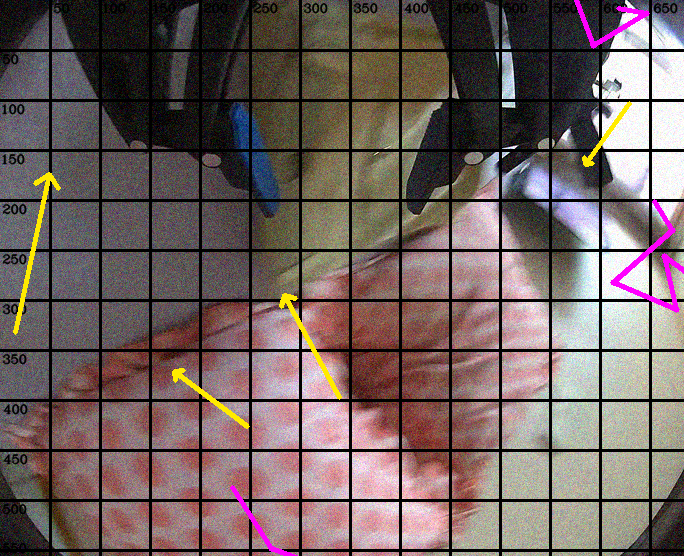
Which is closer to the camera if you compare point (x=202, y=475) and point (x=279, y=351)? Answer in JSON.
{"result": "point (x=202, y=475)"}
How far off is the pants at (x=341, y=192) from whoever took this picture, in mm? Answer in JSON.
{"result_mm": 199}
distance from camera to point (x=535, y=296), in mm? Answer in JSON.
{"result_mm": 460}
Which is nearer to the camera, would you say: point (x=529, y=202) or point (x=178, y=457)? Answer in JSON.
{"result": "point (x=178, y=457)"}
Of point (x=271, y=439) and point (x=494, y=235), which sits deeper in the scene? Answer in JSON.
{"result": "point (x=494, y=235)"}
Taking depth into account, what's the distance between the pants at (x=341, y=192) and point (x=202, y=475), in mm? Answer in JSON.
{"result_mm": 243}
